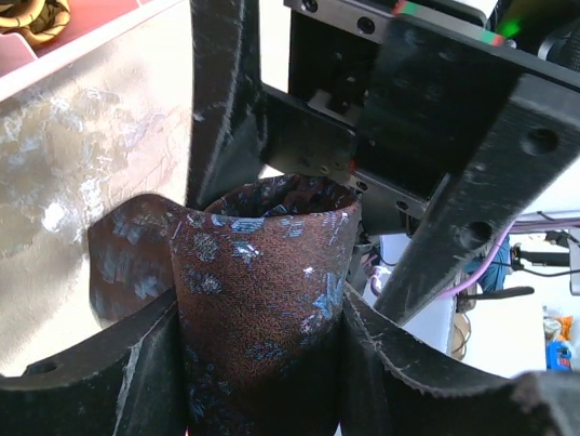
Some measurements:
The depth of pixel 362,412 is 7.8cm.
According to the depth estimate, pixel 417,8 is 10.9cm from the camera.
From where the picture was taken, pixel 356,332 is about 9.2cm away.
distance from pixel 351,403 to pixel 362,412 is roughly 1.3cm
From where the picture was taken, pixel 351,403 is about 9.0cm away.
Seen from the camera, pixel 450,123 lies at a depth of 11.8cm.
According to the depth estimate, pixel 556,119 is 9.1cm from the camera.
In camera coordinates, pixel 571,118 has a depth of 9.0cm.
